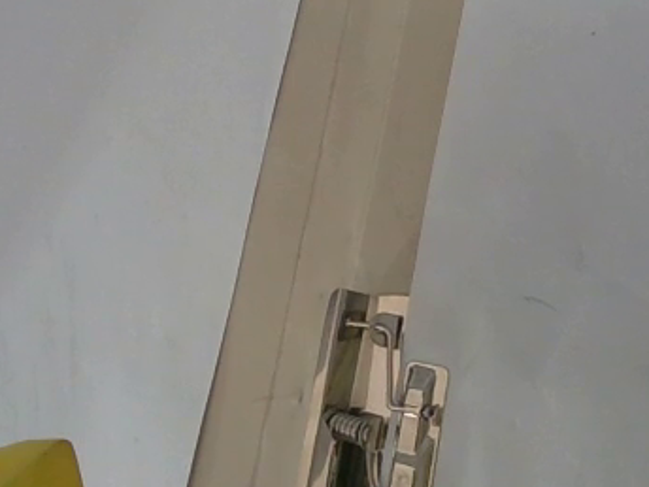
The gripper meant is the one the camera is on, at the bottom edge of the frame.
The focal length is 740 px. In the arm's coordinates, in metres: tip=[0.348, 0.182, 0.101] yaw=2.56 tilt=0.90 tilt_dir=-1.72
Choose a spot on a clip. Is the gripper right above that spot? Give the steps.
Clip: pixel (378, 435)
Going straight down, the gripper lands at: (545, 463)
Gap right in the picture ≈ -0.041 m
Gap up in the picture ≈ 0.008 m
Picture right, in the arm's axes = (cos(yaw), sin(yaw)) = (cos(2.56), sin(2.56)) = (-0.836, 0.549)
Picture up, in the arm's axes = (-sin(yaw), cos(yaw)) = (-0.549, -0.836)
Move = gap right * picture right + gap up * picture up = -0.041 * (-0.836, 0.549) + 0.008 * (-0.549, -0.836) = (0.030, -0.029) m
Goal = tip + move = (0.348, 0.182) + (0.030, -0.029) = (0.378, 0.153) m
Distance to move = sqrt(0.030^2 + (-0.029)^2) = 0.042 m
Lined up (within 0.02 m)? 0.042 >= 0.02, so no
